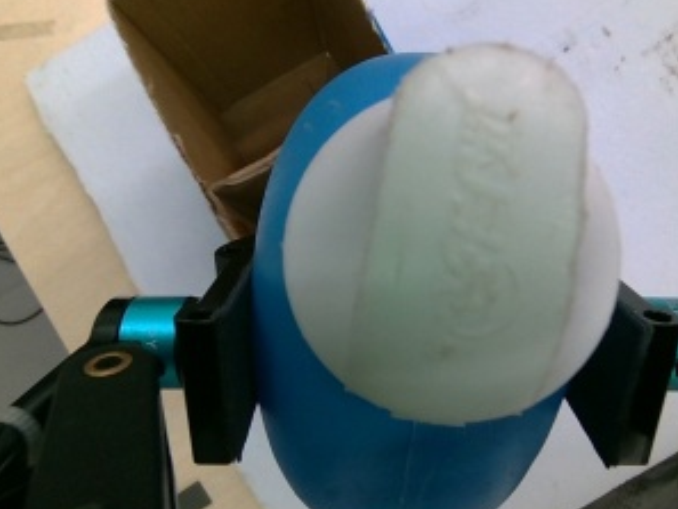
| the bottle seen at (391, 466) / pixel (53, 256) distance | 39 centimetres. |
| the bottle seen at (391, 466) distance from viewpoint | 8 centimetres. |
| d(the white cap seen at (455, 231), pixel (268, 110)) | 34 centimetres. |
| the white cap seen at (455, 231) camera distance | 6 centimetres. |
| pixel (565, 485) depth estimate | 35 centimetres. |
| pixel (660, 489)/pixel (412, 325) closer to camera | Pixel (412, 325). |
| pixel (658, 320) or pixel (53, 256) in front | Pixel (658, 320). |
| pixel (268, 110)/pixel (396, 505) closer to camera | Pixel (396, 505). |
